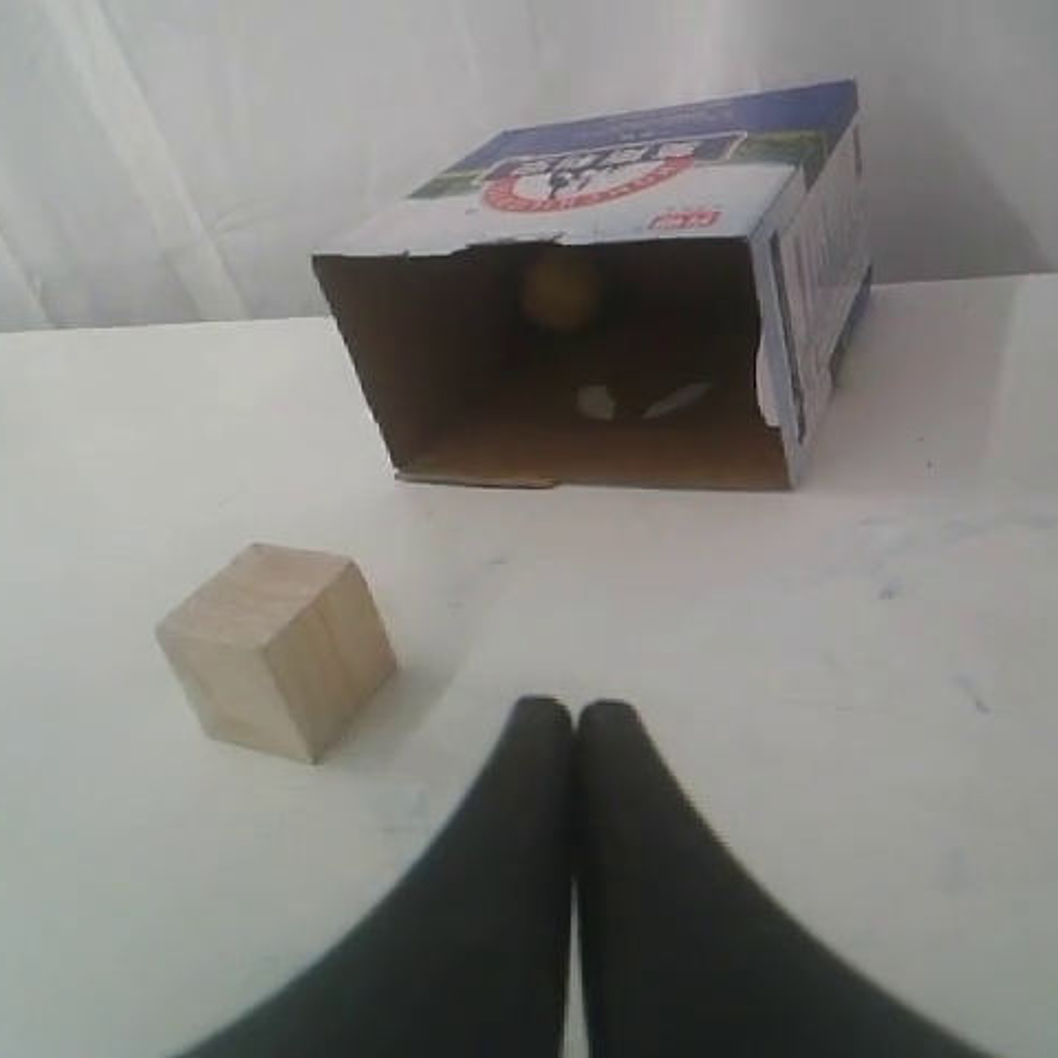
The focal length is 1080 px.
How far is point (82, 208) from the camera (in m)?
1.100
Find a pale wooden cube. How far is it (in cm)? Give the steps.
Location: (278, 651)
Edge pixels: (201, 721), (364, 584)
Size in the image = sqrt((364 - 201)**2 + (721 - 584)**2) = 213 px
True size ~ 9.2 cm
Distance = focal length * true size / size in the image = 1080 * 9.2 / 213 = 46.6 cm
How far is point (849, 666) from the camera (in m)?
0.426
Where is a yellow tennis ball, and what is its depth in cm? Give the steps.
Location: (563, 287)
Edge pixels: (523, 289), (602, 289)
Size in the image = 602 - 523 = 79 px
True size ~ 5.3 cm
Distance = focal length * true size / size in the image = 1080 * 5.3 / 79 = 72.5 cm
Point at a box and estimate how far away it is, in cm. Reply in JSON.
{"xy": [691, 232], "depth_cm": 48.1}
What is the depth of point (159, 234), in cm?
107.3
